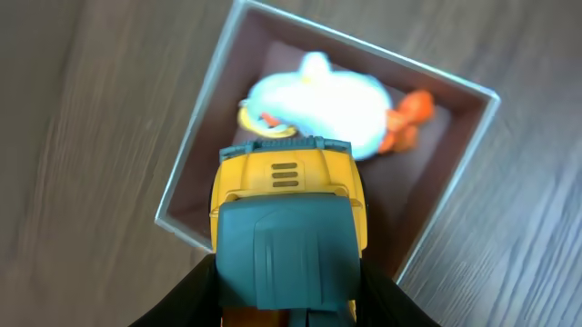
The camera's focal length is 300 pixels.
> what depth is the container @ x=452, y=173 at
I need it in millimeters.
205 millimeters
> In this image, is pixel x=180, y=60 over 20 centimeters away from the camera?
yes
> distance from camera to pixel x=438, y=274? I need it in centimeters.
28.3 centimeters
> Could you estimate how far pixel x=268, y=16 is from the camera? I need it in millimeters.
219 millimeters
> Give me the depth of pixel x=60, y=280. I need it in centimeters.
39.9 centimeters
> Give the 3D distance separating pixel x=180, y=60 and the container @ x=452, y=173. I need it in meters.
0.298 meters
